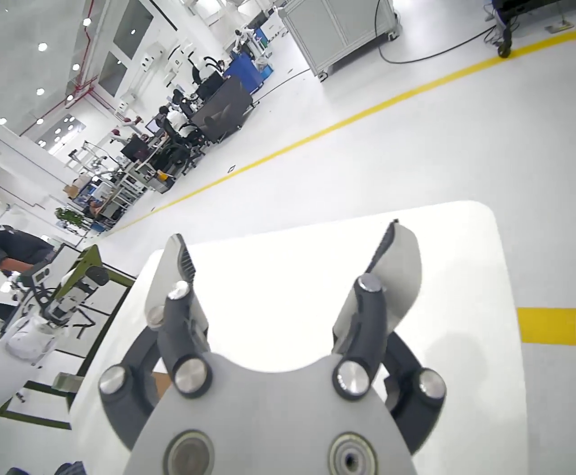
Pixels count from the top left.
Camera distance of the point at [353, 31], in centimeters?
213.4 centimeters
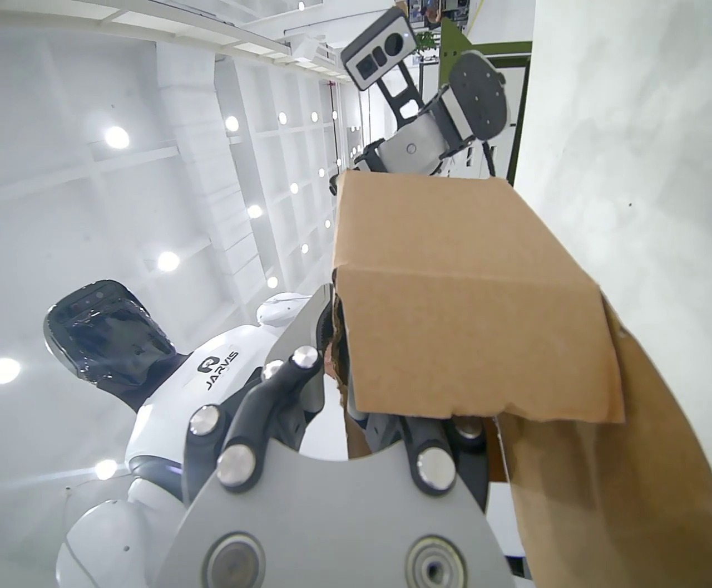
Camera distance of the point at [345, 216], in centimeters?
9.7 centimeters
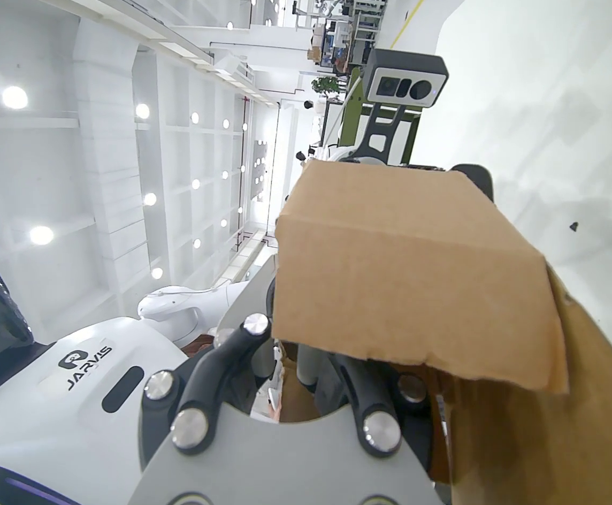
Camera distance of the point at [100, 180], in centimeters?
349.0 centimeters
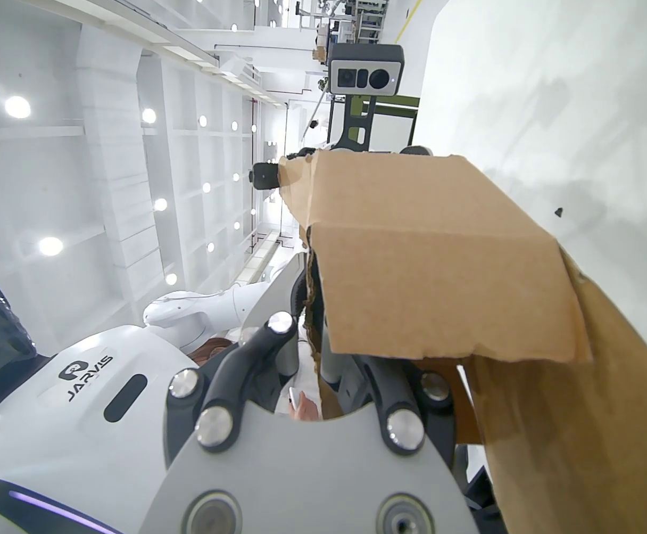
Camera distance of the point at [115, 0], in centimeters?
247.4 centimeters
